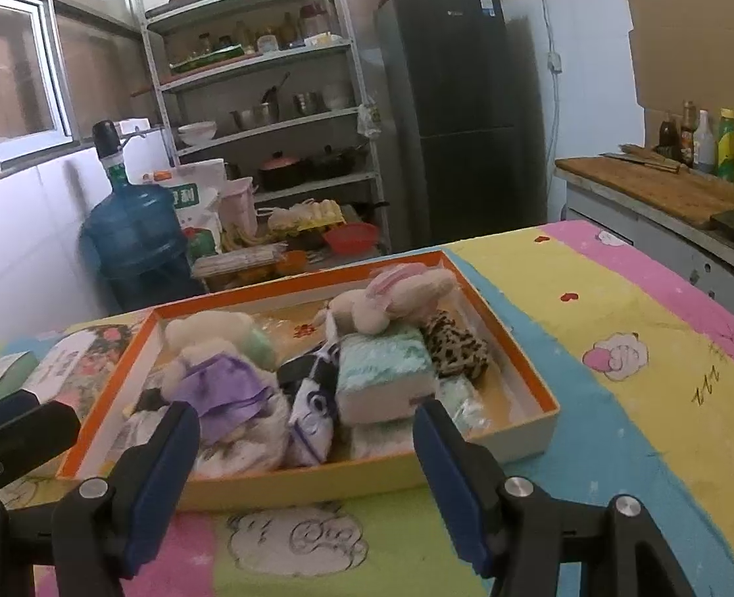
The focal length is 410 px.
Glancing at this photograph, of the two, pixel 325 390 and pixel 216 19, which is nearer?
pixel 325 390

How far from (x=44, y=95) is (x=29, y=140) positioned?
24.6 cm

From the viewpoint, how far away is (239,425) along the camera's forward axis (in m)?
0.210

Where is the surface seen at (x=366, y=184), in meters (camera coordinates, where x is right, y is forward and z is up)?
(0.004, 2.111, 0.608)

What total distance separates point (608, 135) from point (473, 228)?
871mm

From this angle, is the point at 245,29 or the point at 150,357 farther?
the point at 245,29

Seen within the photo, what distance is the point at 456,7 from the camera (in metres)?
1.476

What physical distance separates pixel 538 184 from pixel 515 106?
1.495ft

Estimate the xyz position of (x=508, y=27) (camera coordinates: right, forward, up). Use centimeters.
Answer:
(82.6, 174.2, 145.1)

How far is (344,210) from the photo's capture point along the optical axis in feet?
5.445

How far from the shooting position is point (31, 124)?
793mm

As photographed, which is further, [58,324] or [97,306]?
[97,306]

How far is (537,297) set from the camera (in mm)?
353

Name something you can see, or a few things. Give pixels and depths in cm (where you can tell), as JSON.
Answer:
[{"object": "pink bow", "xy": [389, 279], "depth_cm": 25.1}, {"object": "purple dress", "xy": [216, 366], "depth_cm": 22.4}, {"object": "mint tissue pack", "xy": [379, 366], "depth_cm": 21.3}, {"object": "cloth", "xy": [675, 366]}, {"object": "orange-rimmed tray", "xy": [523, 372], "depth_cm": 23.5}]

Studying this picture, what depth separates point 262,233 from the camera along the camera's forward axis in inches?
57.56

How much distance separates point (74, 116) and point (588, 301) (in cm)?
144.5

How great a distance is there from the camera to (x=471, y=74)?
1671 millimetres

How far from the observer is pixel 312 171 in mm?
1995
